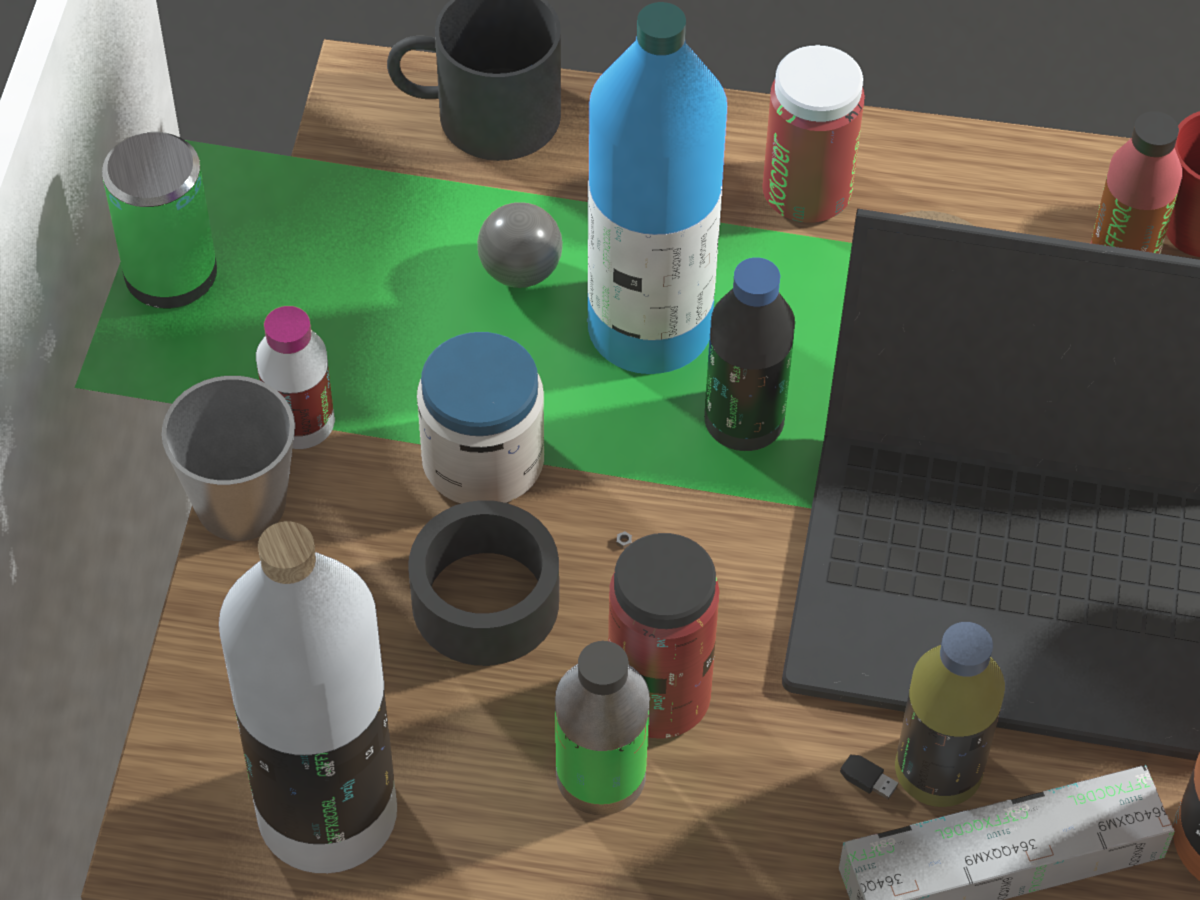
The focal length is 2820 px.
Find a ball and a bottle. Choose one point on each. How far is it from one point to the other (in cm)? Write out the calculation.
Ball: pixel (519, 245), depth ≈ 196.3 cm
Bottle: pixel (298, 373), depth ≈ 186.3 cm
Difference in the image plane ≈ 17.0 cm
Depth difference = 196.3 - 186.3 = 10.0 cm
Total distance = sqrt(difference in the image plane^2 + depth difference^2) = sqrt(17.0^2 + 10.0^2) = 19.7 cm
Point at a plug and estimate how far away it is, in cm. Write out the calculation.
Position in the image: (867, 776)
Edge pixels: (844, 762), (893, 791)
Size in pixels = sqrt((893 - 844)^2 + (791 - 762)^2) = 57 px
Real size ≈ 3.6 cm
Distance from the camera = focal length * real size / size in pixels = 2820 * 3.6 / 57 = 178.1 cm
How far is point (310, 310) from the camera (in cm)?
199.6
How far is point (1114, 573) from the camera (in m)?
1.863
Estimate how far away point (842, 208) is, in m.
2.041
